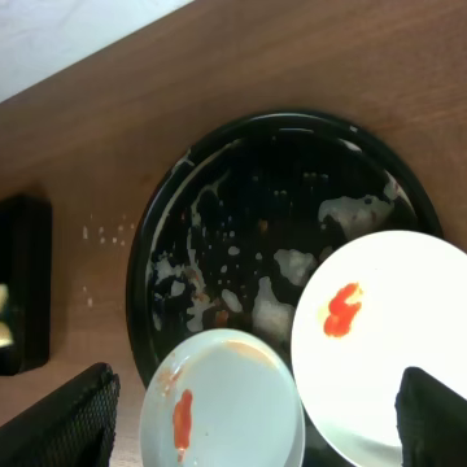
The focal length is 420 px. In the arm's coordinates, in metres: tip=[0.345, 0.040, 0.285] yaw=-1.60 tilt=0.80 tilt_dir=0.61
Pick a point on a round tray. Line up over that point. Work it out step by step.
Round tray: at (288, 183)
Spot straight below the gripper: (441, 334)
Error right in the picture: about -0.137 m
Error up in the picture: about 0.148 m
Picture right, in the arm's axes = (cos(yaw), sin(yaw)) = (cos(-1.60), sin(-1.60)) = (-0.029, -1.000)
Picture up, in the arm's axes = (-sin(yaw), cos(yaw)) = (1.000, -0.029)
Move = error right * picture right + error up * picture up = -0.137 * (-0.029, -1.000) + 0.148 * (1.000, -0.029) = (0.152, 0.133) m
New position = tip + move = (0.345, 0.040) + (0.152, 0.133) = (0.497, 0.173) m
Distance to move = sqrt(0.152^2 + 0.133^2) = 0.202 m
Lined up to begin with (within 0.02 m)? 0.202 >= 0.02, so no
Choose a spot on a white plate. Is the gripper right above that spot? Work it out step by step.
White plate: at (432, 324)
Spot straight below the gripper: (441, 334)
Error right in the picture: about -0.005 m
Error up in the picture: about 0.008 m
Picture right, in the arm's axes = (cos(yaw), sin(yaw)) = (cos(-1.60), sin(-1.60)) = (-0.029, -1.000)
Picture up, in the arm's axes = (-sin(yaw), cos(yaw)) = (1.000, -0.029)
Move = error right * picture right + error up * picture up = -0.005 * (-0.029, -1.000) + 0.008 * (1.000, -0.029) = (0.008, 0.005) m
New position = tip + move = (0.345, 0.040) + (0.008, 0.005) = (0.353, 0.045) m
Distance to move = sqrt(0.008^2 + 0.005^2) = 0.009 m
Lined up (within 0.02 m)? 0.009 < 0.02, so yes
